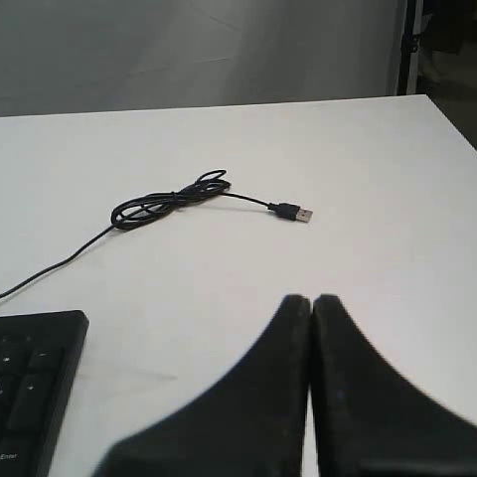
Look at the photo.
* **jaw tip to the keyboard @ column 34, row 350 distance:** 25.3 centimetres
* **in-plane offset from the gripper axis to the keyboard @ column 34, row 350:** 16.6 centimetres to the left and 10.8 centimetres down
